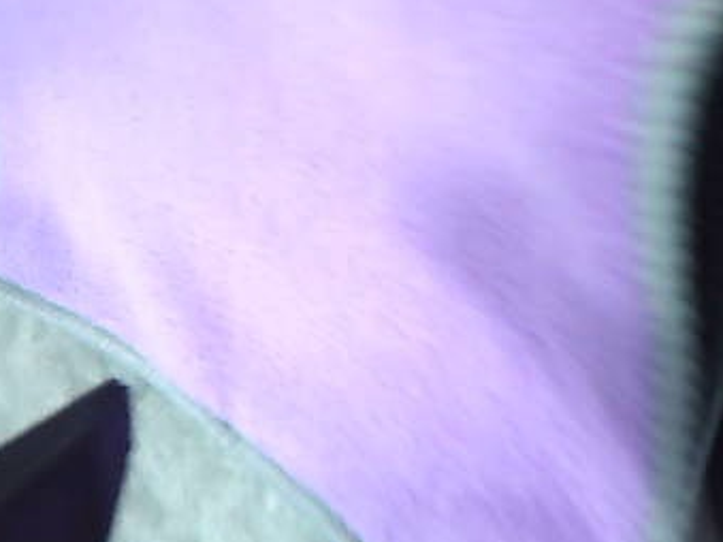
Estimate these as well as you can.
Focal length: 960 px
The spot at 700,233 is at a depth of 5 in.
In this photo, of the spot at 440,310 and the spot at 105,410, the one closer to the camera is the spot at 105,410.
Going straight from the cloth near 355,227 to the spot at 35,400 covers 8 in.
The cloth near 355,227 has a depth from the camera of 7 in.
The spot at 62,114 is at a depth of 10 in.
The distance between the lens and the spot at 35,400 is 13 in.
